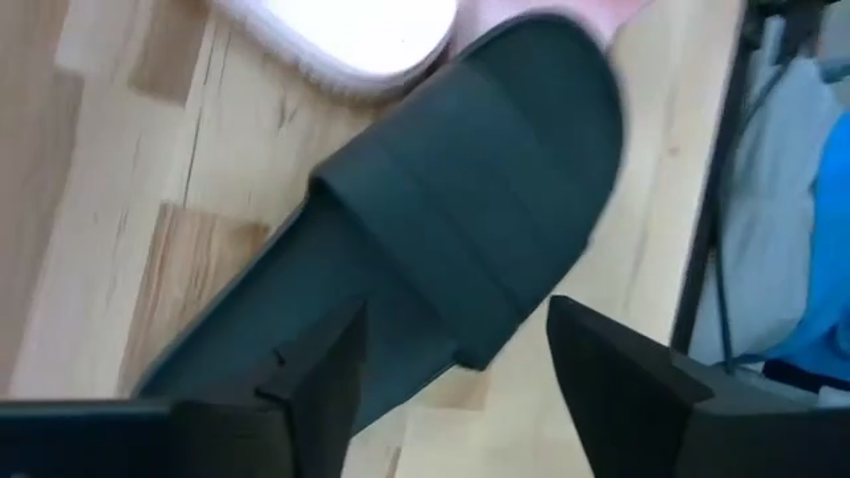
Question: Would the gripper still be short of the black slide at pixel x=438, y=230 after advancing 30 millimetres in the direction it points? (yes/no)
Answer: Yes.

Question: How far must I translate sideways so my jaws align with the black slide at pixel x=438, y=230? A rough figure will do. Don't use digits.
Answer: Left: six millimetres.

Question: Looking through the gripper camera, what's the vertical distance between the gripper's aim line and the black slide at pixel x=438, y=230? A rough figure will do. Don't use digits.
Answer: Up: two millimetres.

